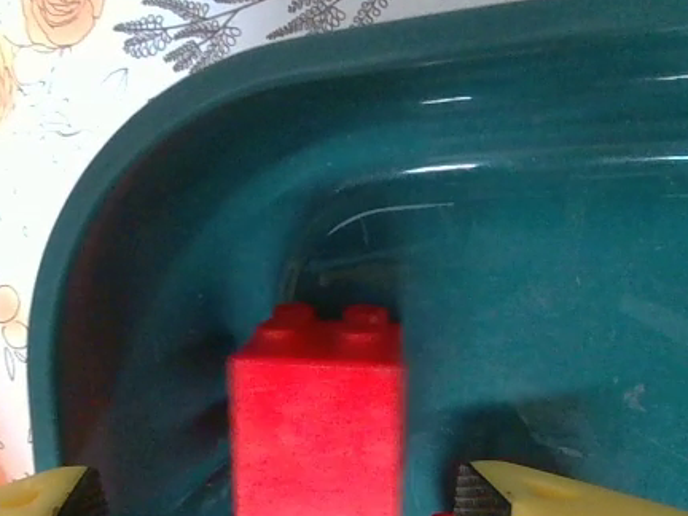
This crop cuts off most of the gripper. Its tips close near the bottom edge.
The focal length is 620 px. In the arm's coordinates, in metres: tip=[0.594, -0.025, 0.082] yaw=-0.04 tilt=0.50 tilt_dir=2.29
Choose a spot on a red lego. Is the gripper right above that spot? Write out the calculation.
Red lego: at (317, 384)
Where the gripper would land: (323, 439)
Gap right in the image ≈ 0.000 m
Gap up in the image ≈ 0.010 m
Image right, in the arm's axes = (cos(yaw), sin(yaw)) = (cos(-0.04), sin(-0.04)) = (0.999, -0.040)
Image up, in the arm's axes = (-sin(yaw), cos(yaw)) = (0.040, 0.999)
Move = gap right · image right + gap up · image up = 0.000 · (0.999, -0.040) + 0.010 · (0.040, 0.999) = (0.000, 0.010) m
Goal = tip + move = (0.594, -0.025) + (0.000, 0.010) = (0.594, -0.015) m
Length of the move = √(0.000² + 0.010²) = 0.010 m
Lined up (within 0.02 m)? 0.010 < 0.02, so yes
